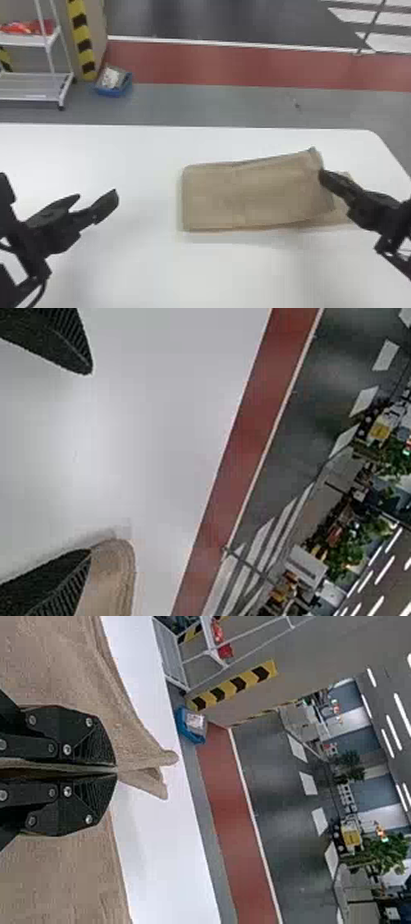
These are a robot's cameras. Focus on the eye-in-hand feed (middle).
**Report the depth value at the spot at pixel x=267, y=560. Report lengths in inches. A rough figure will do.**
261 in

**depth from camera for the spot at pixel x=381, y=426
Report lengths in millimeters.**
7969 mm

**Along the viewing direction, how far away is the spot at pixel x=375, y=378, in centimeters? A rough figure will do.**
665 cm

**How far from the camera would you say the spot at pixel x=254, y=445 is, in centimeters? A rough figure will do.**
295 cm

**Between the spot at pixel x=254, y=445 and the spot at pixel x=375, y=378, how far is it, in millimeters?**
5094 mm

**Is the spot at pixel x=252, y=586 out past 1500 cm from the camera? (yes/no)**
no

